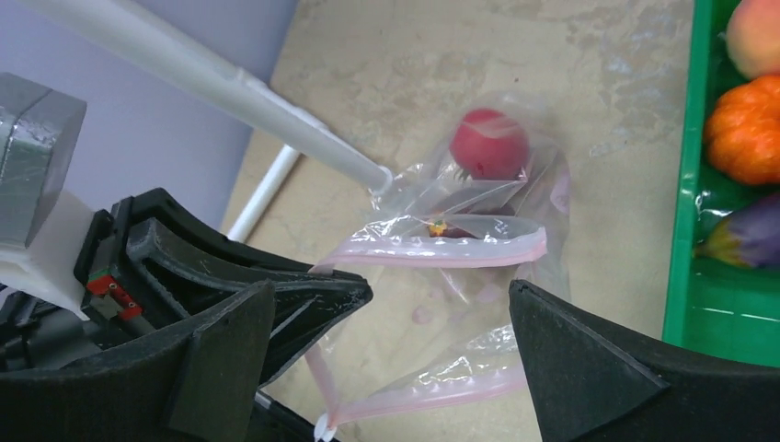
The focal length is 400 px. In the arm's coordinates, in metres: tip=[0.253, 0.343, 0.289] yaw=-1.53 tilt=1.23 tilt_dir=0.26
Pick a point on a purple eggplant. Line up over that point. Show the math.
Purple eggplant: at (743, 239)
Spot straight below the gripper: (549, 344)
Error right in the picture ≈ 0.148 m
Error up in the picture ≈ 0.059 m
Picture right, in the arm's axes = (cos(yaw), sin(yaw)) = (cos(-1.53), sin(-1.53)) = (0.041, -0.999)
Picture up, in the arm's axes = (-sin(yaw), cos(yaw)) = (0.999, 0.041)
Move = error right × picture right + error up × picture up = 0.148 × (0.041, -0.999) + 0.059 × (0.999, 0.041) = (0.065, -0.145) m
Goal = tip + move = (0.253, 0.343) + (0.065, -0.145) = (0.318, 0.198) m
Length of the move = √(0.065² + (-0.145)²) = 0.159 m
Already lined up (within 0.02 m)? 0.159 ≥ 0.02, so no
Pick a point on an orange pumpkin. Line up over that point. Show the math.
Orange pumpkin: at (743, 123)
Spot straight below the gripper: (549, 344)
Error right in the picture ≈ 0.166 m
Error up in the picture ≈ 0.141 m
Picture right, in the arm's axes = (cos(yaw), sin(yaw)) = (cos(-1.53), sin(-1.53)) = (0.041, -0.999)
Picture up, in the arm's axes = (-sin(yaw), cos(yaw)) = (0.999, 0.041)
Move = error right × picture right + error up × picture up = 0.166 × (0.041, -0.999) + 0.141 × (0.999, 0.041) = (0.148, -0.160) m
Goal = tip + move = (0.253, 0.343) + (0.148, -0.160) = (0.401, 0.183) m
Length of the move = √(0.148² + (-0.160)²) = 0.218 m
Already lined up (within 0.02 m)? 0.218 ≥ 0.02, so no
